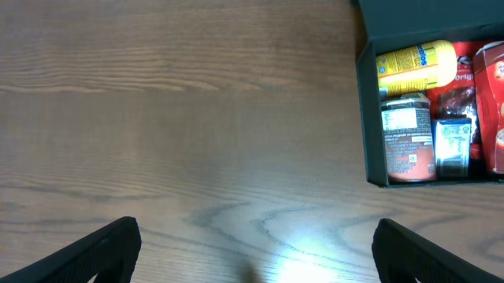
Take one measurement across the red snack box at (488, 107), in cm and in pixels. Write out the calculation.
Real size ≈ 14.5 cm
Edges: (488, 44), (488, 170)
Size in pixels = 170 − 44 = 126 px
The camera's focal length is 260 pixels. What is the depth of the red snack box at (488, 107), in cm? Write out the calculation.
Distance from the camera = focal length × real size / size in pixels = 260 × 14.5 / 126 = 29.9 cm
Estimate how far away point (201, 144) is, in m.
0.428
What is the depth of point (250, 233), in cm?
40.5
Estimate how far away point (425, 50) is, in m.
0.305
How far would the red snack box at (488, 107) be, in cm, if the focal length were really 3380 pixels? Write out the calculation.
Distance from the camera = focal length × real size / size in pixels = 3380 × 14.5 / 126 = 389.0 cm
